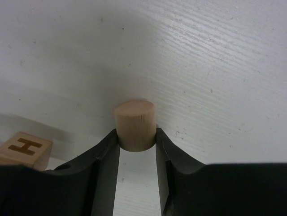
**Question:** which of the spot at 195,140 and the round peg near 135,121 does the camera see from farther away
**Answer:** The spot at 195,140

**Question:** what depth is the spot at 237,77 at
**Answer:** 13.5 cm

**Question:** Please report the distance between the lens and the spot at 7,92.
**Answer:** 13.7 cm

**Question:** Guess how far the spot at 121,93 is from the lens.
**Answer:** 13.9 cm

**Question:** How far apart are the round peg near 135,121 and the spot at 111,96 in real space, point to point?
**Answer:** 3.5 cm

**Question:** Please report the distance between the lens and the spot at 103,15.
**Answer:** 11.9 cm

**Question:** Give the 3D distance separating the spot at 237,77 and the spot at 103,15.
**Answer:** 10.8 cm

**Question:** Would you say the spot at 17,125 sits under 6.9 cm away from the camera?
**Answer:** No

